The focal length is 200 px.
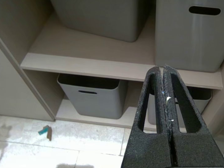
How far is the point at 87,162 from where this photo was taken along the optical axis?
98.7cm

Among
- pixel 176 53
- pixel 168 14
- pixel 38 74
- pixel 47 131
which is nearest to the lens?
pixel 168 14

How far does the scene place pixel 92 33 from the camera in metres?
0.834

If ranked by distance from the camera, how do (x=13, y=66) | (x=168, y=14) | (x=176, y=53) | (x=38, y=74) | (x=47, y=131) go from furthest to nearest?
(x=47, y=131), (x=38, y=74), (x=13, y=66), (x=176, y=53), (x=168, y=14)

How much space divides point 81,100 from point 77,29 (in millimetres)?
305

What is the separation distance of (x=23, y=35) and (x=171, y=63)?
53.6 centimetres

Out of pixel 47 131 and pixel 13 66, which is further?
pixel 47 131

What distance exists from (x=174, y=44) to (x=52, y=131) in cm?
79.3

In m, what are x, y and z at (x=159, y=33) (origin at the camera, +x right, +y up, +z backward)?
(0.141, 0.149, -0.576)

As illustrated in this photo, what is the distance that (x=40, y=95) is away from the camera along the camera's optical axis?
931mm

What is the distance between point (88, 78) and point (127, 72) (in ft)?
1.053

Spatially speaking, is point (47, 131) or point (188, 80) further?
point (47, 131)

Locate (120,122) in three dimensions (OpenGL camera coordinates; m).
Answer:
(0.048, -0.200, -1.055)

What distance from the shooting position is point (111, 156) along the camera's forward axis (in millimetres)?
990

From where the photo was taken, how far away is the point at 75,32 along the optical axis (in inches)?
33.93

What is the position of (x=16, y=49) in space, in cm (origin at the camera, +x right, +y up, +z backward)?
(-32.1, 12.1, -74.2)

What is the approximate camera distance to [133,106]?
1.089 m

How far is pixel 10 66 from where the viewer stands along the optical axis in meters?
0.756

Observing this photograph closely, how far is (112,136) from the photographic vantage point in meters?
1.047

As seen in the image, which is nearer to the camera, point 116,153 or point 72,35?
point 72,35

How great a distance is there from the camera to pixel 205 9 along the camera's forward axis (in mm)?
482

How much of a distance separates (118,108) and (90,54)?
308mm

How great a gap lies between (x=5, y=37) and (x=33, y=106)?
1.312 feet
